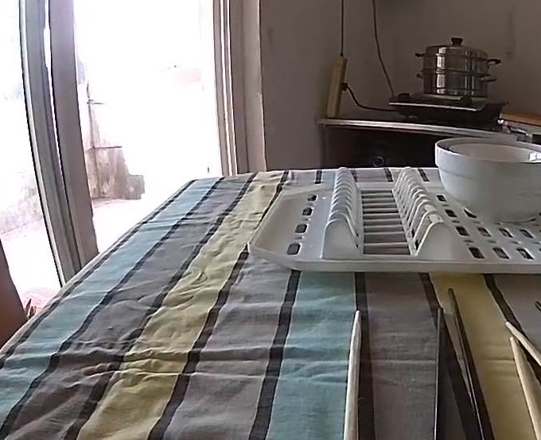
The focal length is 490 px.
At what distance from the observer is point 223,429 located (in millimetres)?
222

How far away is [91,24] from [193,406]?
326.7cm

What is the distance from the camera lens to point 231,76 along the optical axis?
1583 mm

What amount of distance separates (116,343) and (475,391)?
234mm

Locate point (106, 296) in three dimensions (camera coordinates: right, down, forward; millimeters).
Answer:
(-141, 58, 398)

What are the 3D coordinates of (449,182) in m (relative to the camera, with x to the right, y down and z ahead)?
(0.188, -0.045, 0.499)

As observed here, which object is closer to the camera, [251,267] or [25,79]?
[251,267]

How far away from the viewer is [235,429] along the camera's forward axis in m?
0.221

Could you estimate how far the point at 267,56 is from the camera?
5.114ft

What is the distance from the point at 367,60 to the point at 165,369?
182.8 cm

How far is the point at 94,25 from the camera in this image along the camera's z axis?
2.939 m

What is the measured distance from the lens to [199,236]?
1.716 ft

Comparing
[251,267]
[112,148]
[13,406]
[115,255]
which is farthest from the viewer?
[112,148]

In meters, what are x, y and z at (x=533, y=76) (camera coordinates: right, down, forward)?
(0.967, -0.618, 1.662)

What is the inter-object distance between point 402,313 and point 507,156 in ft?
1.057

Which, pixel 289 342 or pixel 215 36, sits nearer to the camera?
pixel 289 342

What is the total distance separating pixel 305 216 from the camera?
0.528m

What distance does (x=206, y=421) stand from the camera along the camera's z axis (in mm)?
228

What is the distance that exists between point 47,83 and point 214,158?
0.712 metres

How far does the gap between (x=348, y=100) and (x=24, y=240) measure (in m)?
1.249

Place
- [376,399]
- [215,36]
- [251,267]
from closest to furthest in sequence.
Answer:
[376,399] < [251,267] < [215,36]

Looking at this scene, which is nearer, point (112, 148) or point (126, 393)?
point (126, 393)

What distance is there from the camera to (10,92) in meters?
1.129
